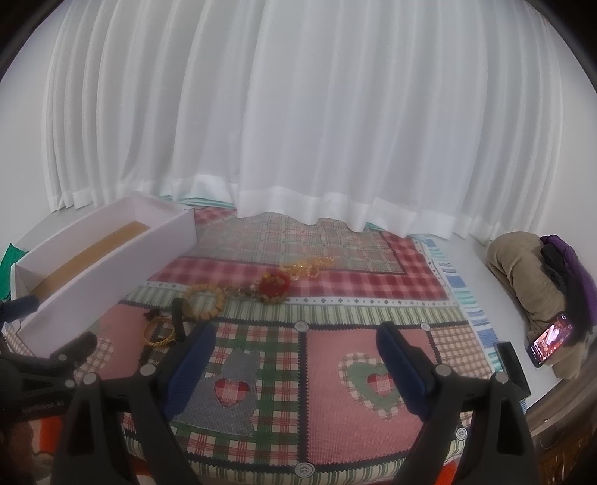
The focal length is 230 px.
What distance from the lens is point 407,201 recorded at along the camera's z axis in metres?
0.619

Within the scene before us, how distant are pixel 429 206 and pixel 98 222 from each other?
40.89 inches

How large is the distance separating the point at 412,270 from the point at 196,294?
1.660 feet

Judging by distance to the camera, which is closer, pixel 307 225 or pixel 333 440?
pixel 333 440

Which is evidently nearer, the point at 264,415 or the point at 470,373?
the point at 264,415

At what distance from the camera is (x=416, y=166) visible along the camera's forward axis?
1.865 feet

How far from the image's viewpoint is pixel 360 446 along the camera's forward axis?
20.5 cm

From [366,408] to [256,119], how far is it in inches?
25.87

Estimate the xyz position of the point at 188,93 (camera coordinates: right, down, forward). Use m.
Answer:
(-0.323, -0.497, 0.511)

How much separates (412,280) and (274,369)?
0.385m

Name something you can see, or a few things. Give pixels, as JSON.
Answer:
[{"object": "bangle", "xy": [159, 333]}, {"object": "lit phone", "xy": [551, 338]}]

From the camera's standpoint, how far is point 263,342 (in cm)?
33.6

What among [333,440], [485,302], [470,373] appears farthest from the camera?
[485,302]

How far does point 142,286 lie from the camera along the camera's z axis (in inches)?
15.56

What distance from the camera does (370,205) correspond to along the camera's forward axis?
2.016 ft

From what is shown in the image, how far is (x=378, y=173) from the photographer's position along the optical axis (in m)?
0.576

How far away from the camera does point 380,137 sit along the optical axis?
1.725 ft

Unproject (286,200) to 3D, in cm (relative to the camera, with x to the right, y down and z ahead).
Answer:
(-2.4, -17.0, 67.8)
